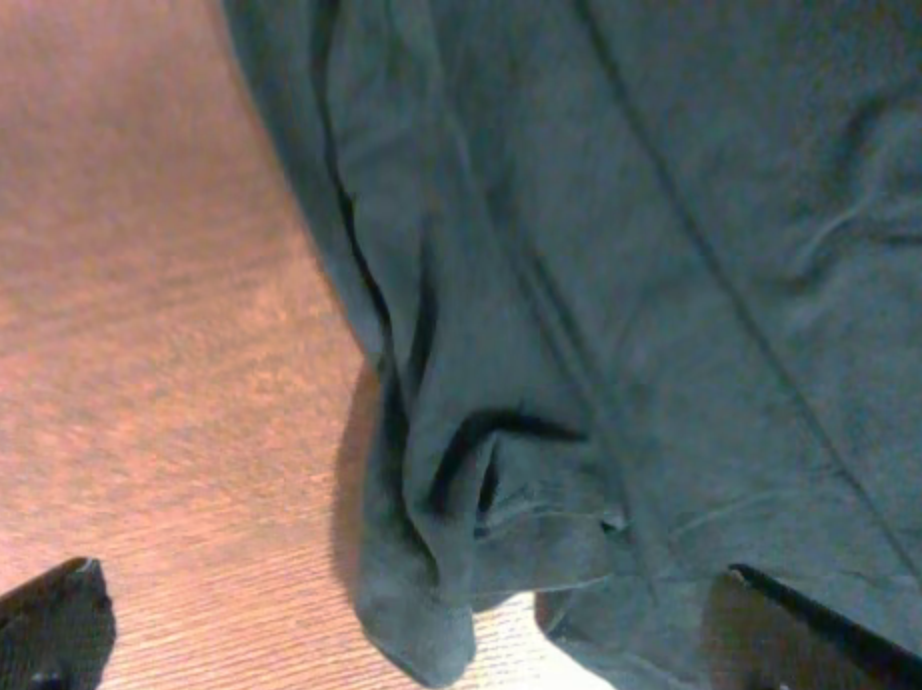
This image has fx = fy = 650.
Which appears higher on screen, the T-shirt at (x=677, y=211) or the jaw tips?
the T-shirt at (x=677, y=211)
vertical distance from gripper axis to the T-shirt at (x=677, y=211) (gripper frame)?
up by 0.027 metres
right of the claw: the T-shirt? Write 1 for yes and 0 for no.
1
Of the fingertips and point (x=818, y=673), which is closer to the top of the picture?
the fingertips
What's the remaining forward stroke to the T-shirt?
0.141 metres
